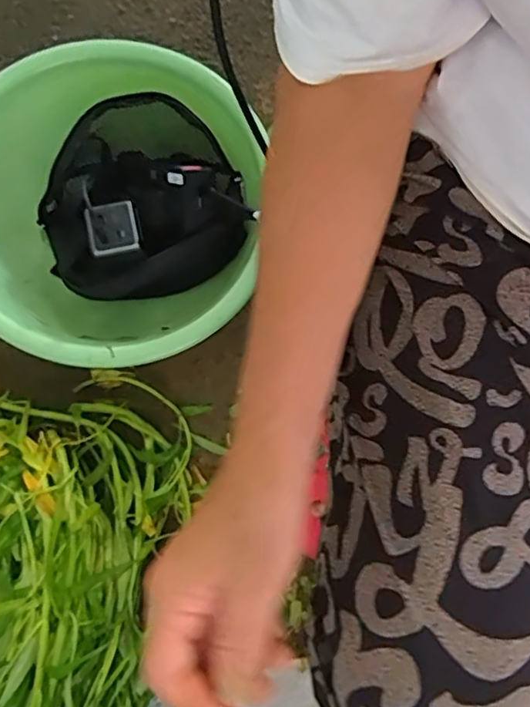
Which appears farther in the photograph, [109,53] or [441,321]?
[109,53]

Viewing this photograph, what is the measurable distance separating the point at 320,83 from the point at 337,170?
43mm

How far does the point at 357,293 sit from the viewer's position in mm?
324

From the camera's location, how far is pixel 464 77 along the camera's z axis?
0.295 meters

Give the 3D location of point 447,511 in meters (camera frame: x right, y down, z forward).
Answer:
(0.094, 0.081, 0.292)

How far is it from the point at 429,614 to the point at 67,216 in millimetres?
632

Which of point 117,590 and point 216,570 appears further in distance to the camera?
point 117,590

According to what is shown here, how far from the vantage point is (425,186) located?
333mm

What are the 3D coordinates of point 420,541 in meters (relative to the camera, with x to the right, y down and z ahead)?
(0.081, 0.097, 0.294)

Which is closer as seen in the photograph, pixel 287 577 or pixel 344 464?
pixel 287 577

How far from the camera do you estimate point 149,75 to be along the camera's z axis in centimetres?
70.7

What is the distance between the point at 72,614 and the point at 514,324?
0.481 meters

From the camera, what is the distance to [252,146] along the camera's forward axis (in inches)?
27.28

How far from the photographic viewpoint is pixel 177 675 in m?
0.273

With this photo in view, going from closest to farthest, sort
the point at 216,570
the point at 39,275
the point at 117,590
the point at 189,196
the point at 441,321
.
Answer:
the point at 216,570, the point at 441,321, the point at 117,590, the point at 189,196, the point at 39,275

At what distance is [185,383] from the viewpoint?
2.421ft

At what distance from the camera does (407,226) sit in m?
0.334

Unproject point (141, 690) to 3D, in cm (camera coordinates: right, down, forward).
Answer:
(-11.5, 32.4, 58.4)

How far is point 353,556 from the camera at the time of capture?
321mm

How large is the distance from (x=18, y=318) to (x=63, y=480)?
17.6 cm

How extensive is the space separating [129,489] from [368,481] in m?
0.421

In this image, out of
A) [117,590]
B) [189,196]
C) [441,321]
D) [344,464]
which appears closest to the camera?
[441,321]

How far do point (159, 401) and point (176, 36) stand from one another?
49.6cm
